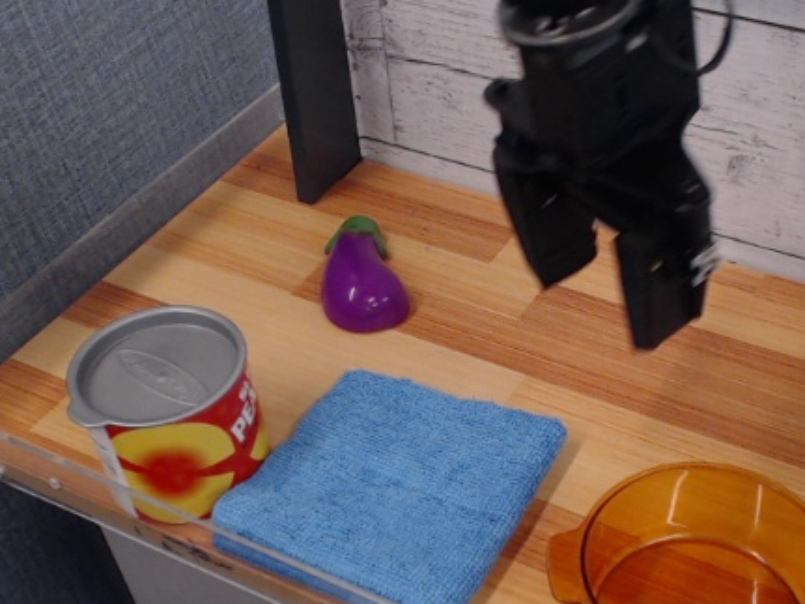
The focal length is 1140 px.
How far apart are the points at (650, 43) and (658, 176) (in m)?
0.038
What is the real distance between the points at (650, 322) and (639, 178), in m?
0.049
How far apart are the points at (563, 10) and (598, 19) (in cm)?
1.0
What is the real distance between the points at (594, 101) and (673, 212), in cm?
4.0
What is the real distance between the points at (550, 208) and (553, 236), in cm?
1.1
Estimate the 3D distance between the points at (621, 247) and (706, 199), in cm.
3.4
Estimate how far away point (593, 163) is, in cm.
34.0
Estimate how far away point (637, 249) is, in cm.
33.7
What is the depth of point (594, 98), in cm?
32.6
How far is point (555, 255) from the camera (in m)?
0.409
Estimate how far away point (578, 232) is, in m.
0.410
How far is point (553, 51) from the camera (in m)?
0.310
